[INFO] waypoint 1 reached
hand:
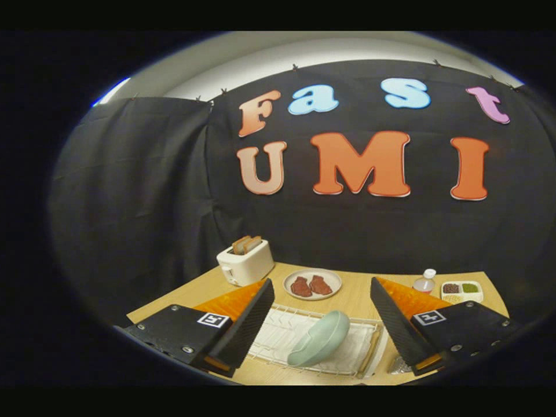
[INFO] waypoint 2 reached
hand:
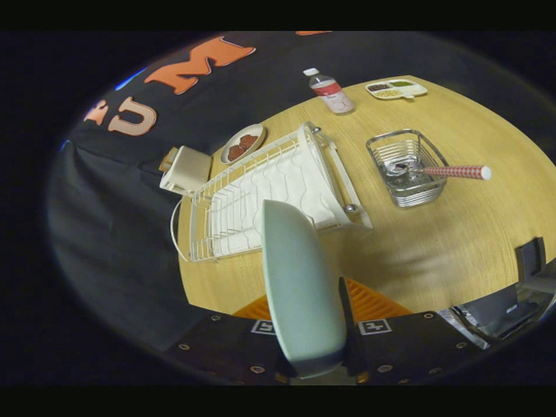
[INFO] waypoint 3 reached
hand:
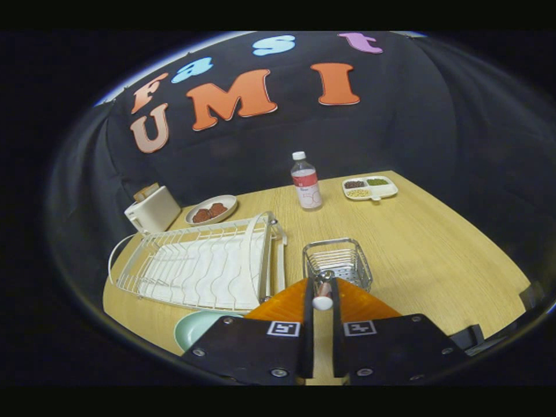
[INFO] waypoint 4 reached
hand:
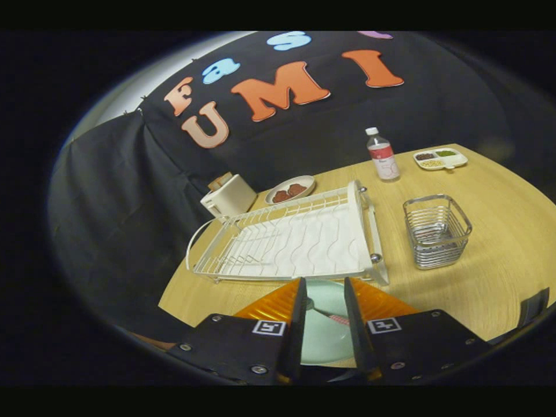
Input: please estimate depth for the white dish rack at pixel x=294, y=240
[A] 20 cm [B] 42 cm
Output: B
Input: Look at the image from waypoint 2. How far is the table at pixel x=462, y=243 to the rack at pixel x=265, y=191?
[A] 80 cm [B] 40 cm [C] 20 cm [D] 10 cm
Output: B
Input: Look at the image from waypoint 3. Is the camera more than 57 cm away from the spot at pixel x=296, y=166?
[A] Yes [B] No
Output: B
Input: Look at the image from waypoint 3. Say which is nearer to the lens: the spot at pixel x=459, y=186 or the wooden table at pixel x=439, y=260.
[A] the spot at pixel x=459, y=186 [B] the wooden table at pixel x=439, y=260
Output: B
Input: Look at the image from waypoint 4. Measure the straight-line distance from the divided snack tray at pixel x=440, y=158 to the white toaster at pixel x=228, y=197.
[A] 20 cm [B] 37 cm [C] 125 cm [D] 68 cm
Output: D
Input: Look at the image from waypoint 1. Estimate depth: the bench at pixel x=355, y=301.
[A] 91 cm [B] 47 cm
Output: B
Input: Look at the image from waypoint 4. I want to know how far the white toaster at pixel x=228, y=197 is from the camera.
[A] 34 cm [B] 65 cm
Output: B
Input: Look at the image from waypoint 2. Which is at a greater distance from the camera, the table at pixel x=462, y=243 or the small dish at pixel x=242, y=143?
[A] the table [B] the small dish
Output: B
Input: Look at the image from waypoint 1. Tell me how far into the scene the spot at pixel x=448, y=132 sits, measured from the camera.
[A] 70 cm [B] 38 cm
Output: B
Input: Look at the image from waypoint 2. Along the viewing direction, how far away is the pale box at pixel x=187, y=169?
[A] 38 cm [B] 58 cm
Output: B
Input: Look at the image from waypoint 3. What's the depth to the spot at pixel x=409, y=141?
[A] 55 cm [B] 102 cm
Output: A
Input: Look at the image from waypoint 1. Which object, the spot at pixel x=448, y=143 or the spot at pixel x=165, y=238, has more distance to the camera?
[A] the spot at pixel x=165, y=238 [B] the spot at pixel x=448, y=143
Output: A
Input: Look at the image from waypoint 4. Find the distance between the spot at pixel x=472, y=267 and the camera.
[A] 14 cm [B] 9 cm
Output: A
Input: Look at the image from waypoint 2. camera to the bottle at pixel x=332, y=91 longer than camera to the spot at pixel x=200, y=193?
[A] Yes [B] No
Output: B
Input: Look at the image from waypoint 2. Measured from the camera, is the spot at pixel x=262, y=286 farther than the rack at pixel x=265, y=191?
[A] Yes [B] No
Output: B
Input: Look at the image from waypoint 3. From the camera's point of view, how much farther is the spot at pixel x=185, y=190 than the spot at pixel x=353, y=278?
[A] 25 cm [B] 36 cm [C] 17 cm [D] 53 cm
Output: D
